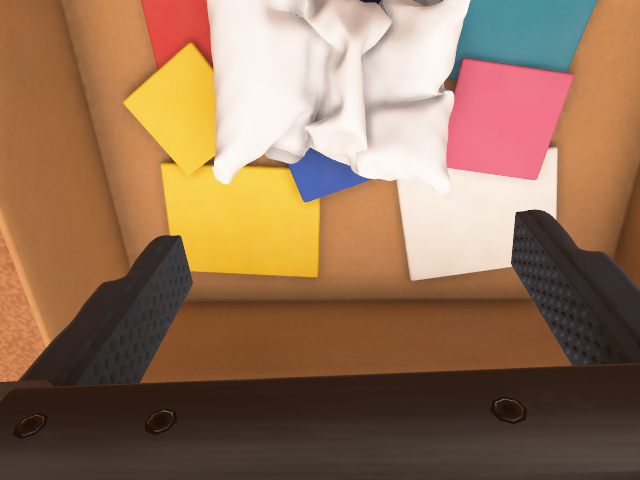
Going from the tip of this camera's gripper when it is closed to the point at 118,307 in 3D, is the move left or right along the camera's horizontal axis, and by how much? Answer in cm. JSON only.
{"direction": "left", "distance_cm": 6.2}

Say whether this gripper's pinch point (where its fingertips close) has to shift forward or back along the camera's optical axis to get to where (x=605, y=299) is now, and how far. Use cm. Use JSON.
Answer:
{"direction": "back", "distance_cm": 5.7}

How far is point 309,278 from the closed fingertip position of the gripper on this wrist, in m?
0.436

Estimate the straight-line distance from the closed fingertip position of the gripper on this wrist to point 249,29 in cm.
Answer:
27.7

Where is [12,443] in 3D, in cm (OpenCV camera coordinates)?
(-4.5, 3.0, 7.1)

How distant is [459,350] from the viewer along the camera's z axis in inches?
20.18

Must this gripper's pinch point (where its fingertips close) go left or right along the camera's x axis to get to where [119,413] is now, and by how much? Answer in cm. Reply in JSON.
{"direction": "left", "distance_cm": 3.9}

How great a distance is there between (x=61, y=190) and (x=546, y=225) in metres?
0.453

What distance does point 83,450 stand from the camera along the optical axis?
0.068 m

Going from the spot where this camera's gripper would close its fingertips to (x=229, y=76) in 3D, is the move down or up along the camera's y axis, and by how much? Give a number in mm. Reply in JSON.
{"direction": "up", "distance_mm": 136}

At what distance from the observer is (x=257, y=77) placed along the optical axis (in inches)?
15.26

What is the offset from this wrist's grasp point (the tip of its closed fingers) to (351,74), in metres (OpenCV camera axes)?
(0.017, -0.137, 0.223)

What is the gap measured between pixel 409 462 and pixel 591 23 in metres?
0.516

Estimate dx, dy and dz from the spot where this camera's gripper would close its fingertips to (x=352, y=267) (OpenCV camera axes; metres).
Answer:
(0.031, 0.031, 0.423)

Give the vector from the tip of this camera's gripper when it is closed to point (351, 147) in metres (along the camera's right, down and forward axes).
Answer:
(0.020, -0.086, 0.265)

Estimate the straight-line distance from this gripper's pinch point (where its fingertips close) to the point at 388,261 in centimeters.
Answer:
42.3

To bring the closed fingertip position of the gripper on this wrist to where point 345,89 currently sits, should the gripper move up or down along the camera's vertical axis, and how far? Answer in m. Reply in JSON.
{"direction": "up", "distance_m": 0.126}

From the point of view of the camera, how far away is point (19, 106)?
406 mm

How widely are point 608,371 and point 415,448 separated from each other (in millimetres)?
33

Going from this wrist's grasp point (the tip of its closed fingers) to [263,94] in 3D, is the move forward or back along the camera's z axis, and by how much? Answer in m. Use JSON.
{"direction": "forward", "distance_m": 0.231}
